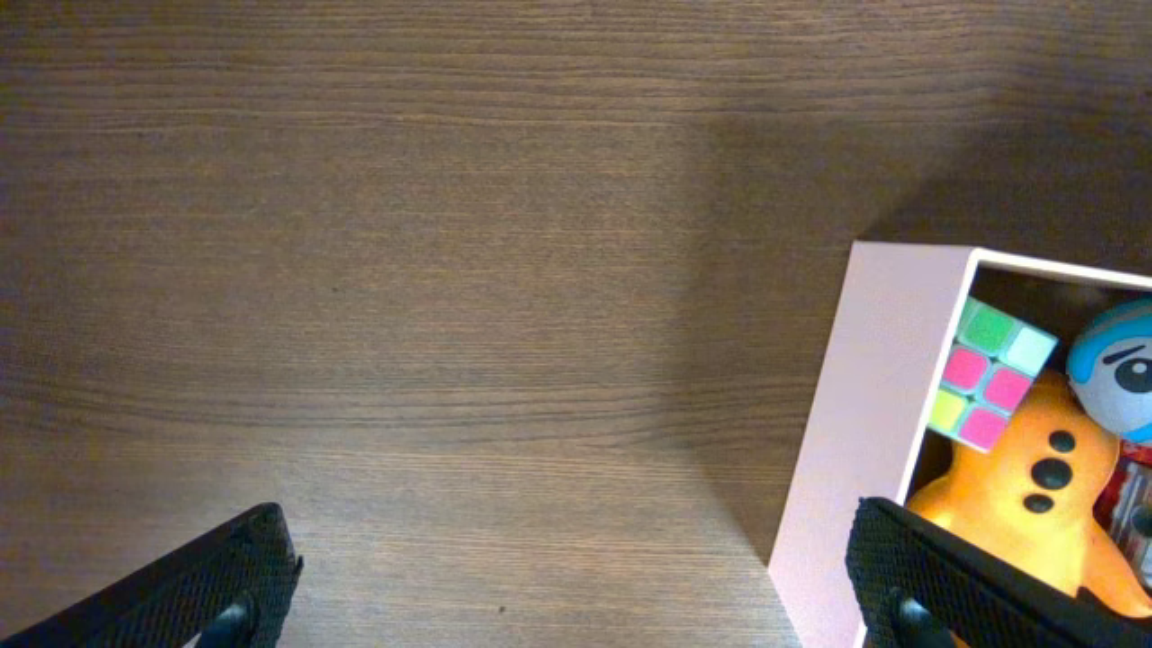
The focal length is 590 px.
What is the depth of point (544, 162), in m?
0.299
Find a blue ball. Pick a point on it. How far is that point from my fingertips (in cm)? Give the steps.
Where the fingertips would meet: pixel (571, 532), depth ≈ 9.5 cm
Blue ball: pixel (1109, 357), depth ≈ 22.9 cm
Forward = object depth − fingertip depth = 22.9 − 9.5 = 13.4 cm
Right of the fingertips ≈ 21.2 cm
Down from the fingertips ≈ -2.1 cm
Straight-line distance = √(forward² + right² + down²) = √(13.4² + 21.2² + (-2.1)²) = 25.2 cm
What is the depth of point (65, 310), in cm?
32.8
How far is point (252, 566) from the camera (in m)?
0.083
